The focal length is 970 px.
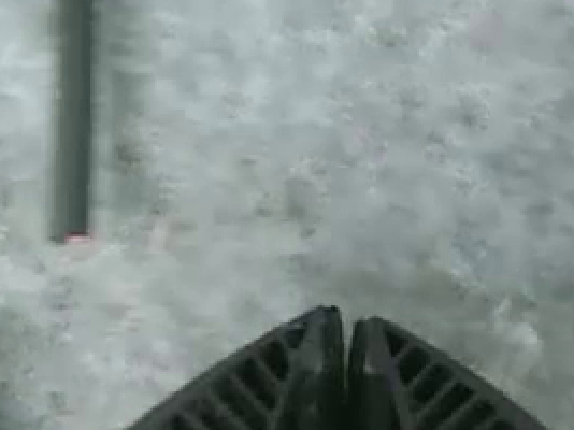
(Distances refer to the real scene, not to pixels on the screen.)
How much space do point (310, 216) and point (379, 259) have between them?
0.011 m

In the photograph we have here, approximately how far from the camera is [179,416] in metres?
0.107

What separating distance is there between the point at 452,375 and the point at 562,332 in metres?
0.031

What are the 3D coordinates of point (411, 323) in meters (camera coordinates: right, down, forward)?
(0.017, 0.015, 0.136)

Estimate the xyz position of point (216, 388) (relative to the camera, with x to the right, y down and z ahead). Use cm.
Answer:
(-0.8, 2.0, 11.3)

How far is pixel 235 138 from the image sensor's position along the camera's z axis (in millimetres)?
138

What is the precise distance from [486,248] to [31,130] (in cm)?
6.6

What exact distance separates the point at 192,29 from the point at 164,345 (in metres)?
0.044

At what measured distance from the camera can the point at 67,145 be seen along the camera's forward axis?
0.135 metres

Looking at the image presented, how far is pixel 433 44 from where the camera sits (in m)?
0.137

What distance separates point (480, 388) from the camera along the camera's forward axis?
0.107 m

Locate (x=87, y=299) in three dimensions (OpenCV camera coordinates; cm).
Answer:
(-2.7, 1.2, 13.9)

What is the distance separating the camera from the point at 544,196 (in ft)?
0.444

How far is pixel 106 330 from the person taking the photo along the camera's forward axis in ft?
0.455

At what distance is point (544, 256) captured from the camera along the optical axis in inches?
5.31

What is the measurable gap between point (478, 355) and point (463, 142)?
30 millimetres

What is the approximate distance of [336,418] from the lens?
0.124 metres
